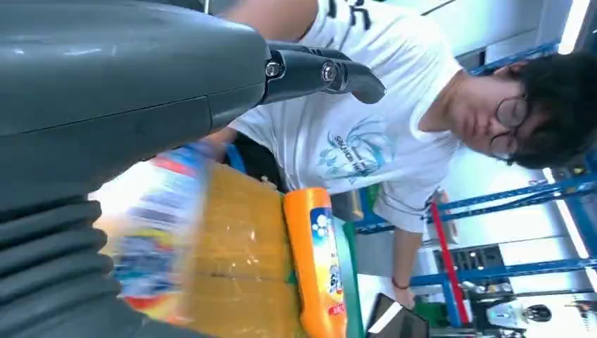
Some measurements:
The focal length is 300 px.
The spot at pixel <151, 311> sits 0.282 meters from the camera.
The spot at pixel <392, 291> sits 0.976 meters from the camera.
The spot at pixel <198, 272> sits 0.336 meters from the camera.
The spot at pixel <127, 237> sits 0.282 meters from the camera.
